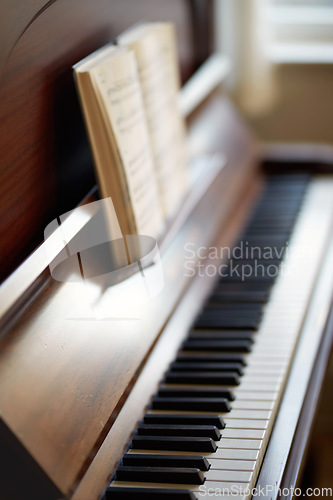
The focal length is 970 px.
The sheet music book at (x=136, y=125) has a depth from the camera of 1.13 m.
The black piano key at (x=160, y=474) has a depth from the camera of 0.95 m.
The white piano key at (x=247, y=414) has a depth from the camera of 1.05 m.
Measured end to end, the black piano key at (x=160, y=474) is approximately 0.09 m.
